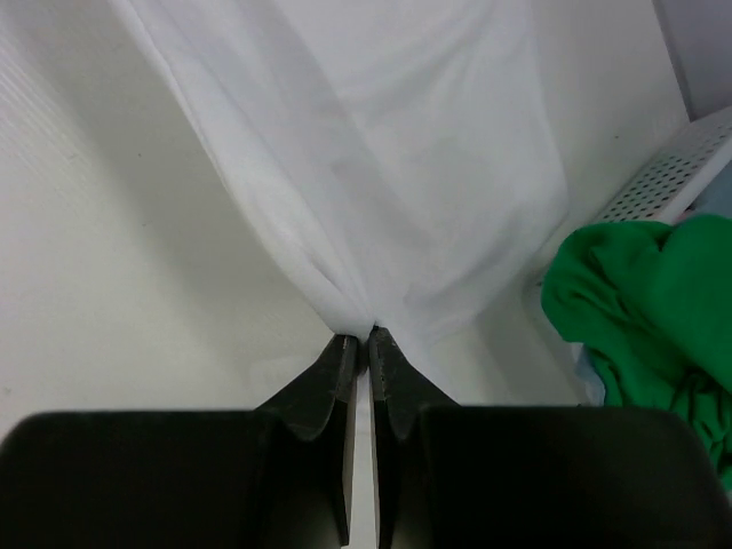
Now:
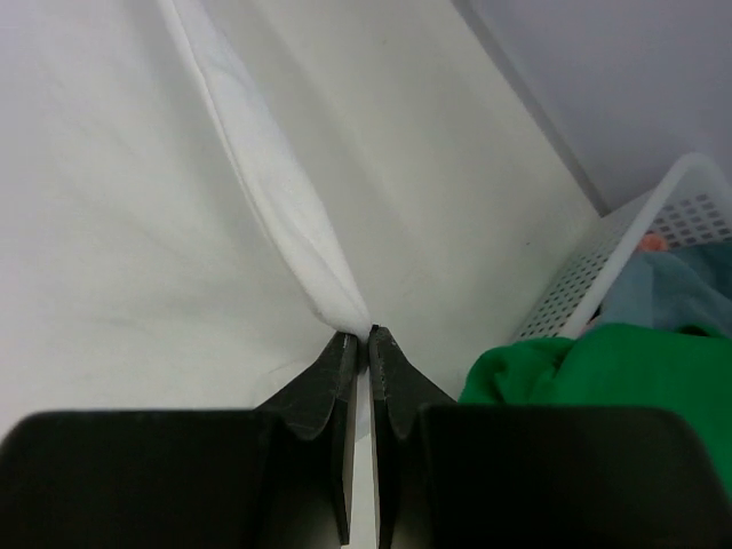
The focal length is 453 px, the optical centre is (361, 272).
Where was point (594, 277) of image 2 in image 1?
[687, 175]
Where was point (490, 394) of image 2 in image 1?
[587, 265]
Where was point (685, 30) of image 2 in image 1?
out of view
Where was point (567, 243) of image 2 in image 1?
[652, 143]
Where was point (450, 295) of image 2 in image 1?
[537, 177]
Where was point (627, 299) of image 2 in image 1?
[722, 196]
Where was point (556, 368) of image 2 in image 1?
[660, 245]
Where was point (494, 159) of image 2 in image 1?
[605, 42]
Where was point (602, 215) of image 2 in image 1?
[691, 119]
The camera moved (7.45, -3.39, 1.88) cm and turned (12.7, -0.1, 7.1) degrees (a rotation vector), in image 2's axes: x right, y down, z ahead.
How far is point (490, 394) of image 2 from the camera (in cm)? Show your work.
In image 1: (587, 265)
Lens distortion: small
Corrected for the turn = (587, 265) rotated by (-12.7, 0.1, -7.1) degrees = (595, 338)
Shift in x = 595 - 490 = 105 px
Pixels from centre = 595 - 361 = 234 px
Depth = (focal length * move right - pixels from centre * move ahead) / shift = (453 * 7.45 - 234 * 1.88) / 105 = (3374.85 - 439.92) / 105 = 2934.93 / 105 = 28.0 cm
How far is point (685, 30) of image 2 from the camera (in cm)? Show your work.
In image 1: out of view, so can't triangulate
Depth: about 34.2 cm
